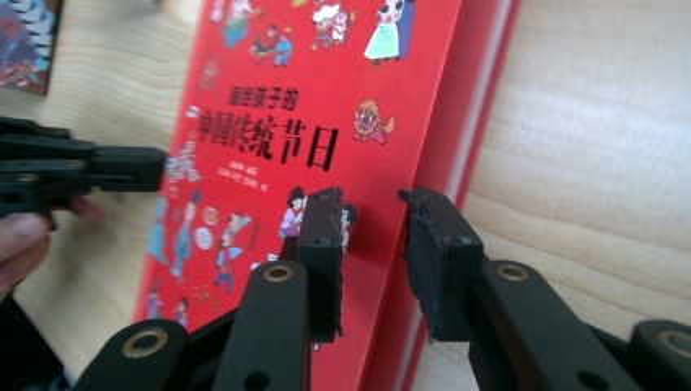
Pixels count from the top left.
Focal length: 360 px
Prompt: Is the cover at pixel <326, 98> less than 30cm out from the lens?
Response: yes

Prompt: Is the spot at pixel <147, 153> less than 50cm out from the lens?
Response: yes

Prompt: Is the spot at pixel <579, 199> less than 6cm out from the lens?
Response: no

